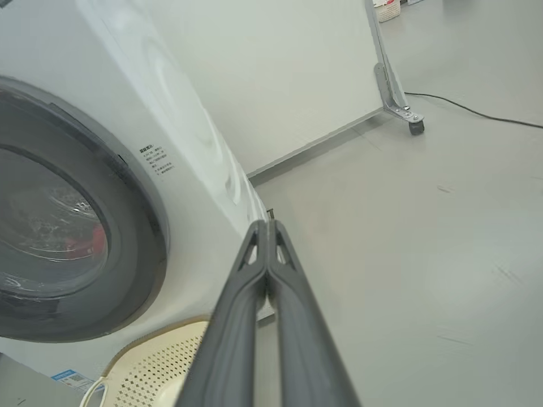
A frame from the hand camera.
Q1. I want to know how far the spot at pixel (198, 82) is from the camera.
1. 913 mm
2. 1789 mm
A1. 1.

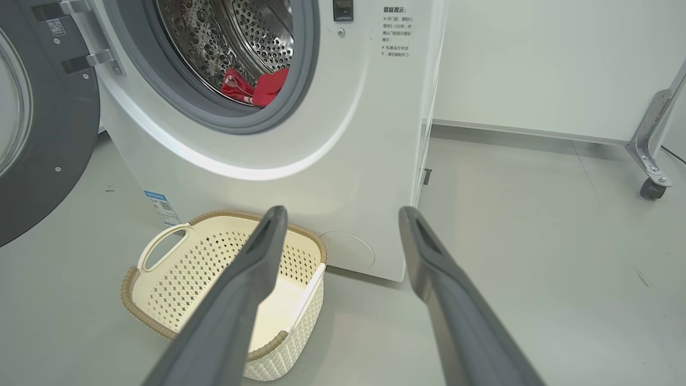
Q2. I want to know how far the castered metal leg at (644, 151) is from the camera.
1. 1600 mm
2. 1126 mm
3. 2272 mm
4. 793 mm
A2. 4.

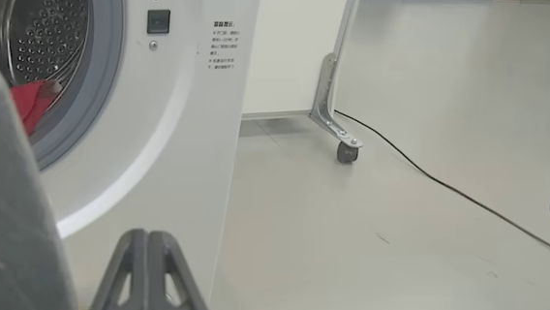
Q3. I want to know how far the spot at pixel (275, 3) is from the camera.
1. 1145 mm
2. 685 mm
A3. 1.

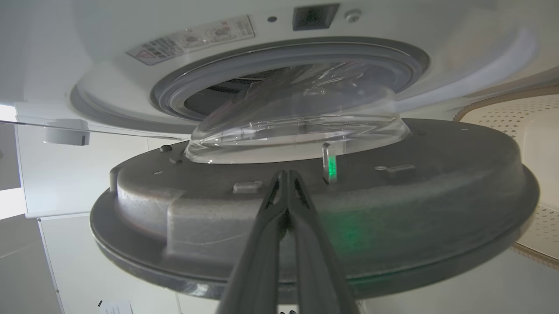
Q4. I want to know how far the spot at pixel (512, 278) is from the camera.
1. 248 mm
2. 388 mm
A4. 2.

